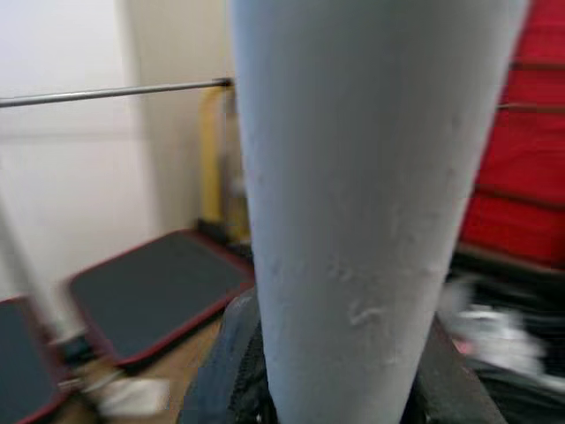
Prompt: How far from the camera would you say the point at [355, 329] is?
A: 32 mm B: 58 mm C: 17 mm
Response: B

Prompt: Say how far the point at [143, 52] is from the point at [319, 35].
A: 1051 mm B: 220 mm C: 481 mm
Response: A

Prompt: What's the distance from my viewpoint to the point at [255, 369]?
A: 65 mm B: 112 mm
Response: A

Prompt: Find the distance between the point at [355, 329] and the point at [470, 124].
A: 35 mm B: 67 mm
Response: A

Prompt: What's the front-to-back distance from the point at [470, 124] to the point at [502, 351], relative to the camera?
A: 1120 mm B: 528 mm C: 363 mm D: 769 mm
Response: D

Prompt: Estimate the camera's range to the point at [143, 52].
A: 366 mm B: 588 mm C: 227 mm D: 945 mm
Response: D

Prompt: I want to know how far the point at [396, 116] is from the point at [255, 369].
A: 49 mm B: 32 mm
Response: A

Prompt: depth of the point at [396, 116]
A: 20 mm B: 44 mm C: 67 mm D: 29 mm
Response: B

